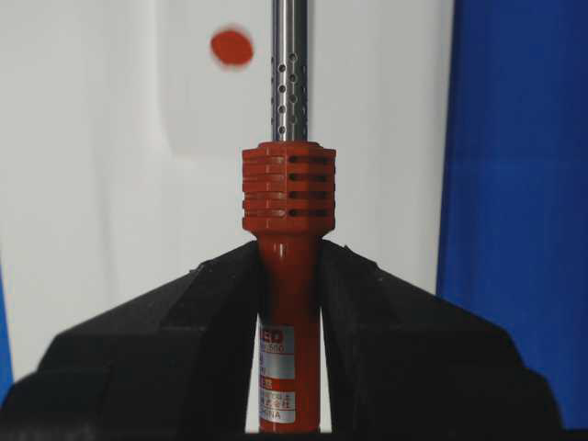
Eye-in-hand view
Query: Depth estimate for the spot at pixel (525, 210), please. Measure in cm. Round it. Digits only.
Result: 33
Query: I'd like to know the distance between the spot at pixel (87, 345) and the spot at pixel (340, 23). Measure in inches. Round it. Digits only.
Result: 10
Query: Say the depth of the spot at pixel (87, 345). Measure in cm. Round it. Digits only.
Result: 8
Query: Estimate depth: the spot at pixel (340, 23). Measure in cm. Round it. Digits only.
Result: 29
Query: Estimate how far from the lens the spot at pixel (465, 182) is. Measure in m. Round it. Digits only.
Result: 0.32
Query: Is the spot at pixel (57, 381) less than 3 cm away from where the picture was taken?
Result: No
